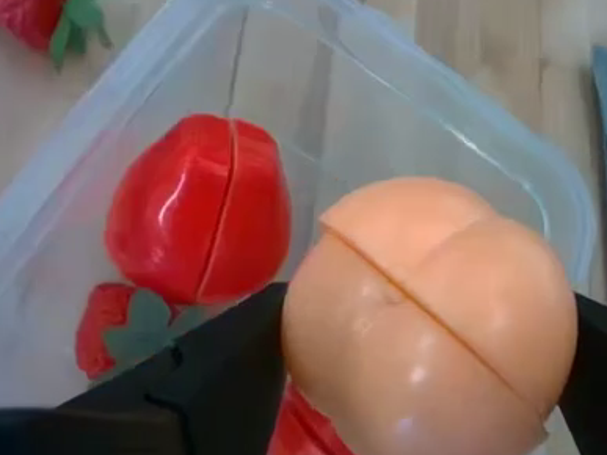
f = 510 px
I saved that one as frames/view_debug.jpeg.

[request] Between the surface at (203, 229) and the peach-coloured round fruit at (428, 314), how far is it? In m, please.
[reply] around 0.091 m
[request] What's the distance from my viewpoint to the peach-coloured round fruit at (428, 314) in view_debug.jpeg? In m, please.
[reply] around 0.077 m
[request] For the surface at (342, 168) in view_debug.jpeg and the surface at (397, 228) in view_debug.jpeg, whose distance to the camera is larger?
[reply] the surface at (342, 168) in view_debug.jpeg
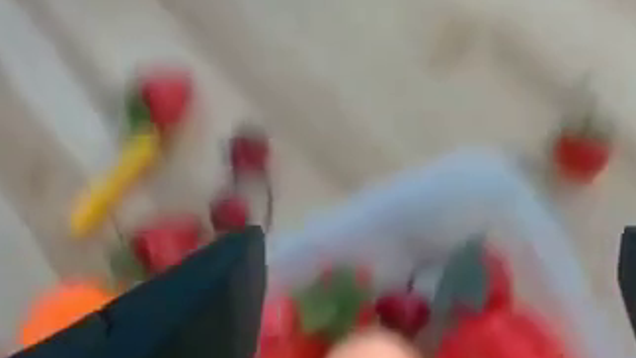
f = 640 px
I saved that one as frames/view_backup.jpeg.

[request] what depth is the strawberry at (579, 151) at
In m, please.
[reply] around 0.293 m
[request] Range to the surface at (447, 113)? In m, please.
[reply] around 0.330 m
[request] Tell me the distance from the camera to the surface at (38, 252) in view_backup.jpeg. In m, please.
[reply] around 0.366 m
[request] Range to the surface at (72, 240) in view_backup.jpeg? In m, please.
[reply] around 0.363 m
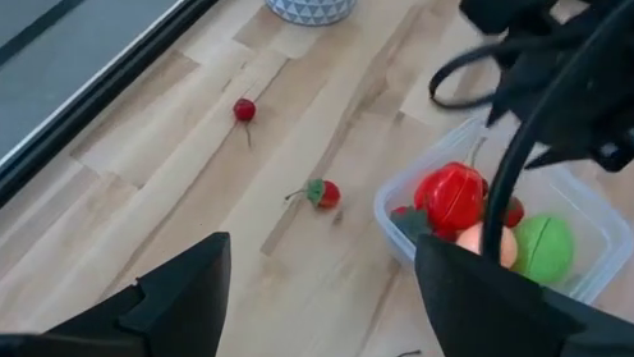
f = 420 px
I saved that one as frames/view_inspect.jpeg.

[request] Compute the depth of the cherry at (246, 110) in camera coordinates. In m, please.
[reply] around 0.434 m
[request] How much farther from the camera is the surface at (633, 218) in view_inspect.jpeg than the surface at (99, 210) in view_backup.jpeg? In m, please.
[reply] 0.087 m
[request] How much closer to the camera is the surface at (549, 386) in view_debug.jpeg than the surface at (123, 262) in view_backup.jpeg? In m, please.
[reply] 0.267 m
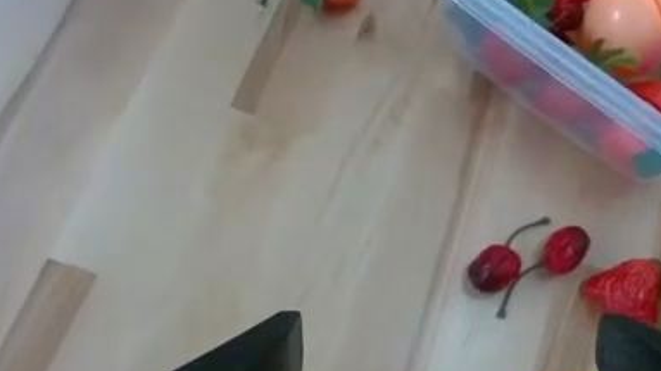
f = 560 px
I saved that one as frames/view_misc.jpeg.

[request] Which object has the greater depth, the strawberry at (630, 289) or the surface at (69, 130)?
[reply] the surface at (69, 130)
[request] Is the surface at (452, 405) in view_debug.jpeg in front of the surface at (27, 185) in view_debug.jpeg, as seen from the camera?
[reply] yes
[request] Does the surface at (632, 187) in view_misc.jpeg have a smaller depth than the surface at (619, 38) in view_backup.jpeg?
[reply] yes
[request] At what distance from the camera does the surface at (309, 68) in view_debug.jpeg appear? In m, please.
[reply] around 0.240 m
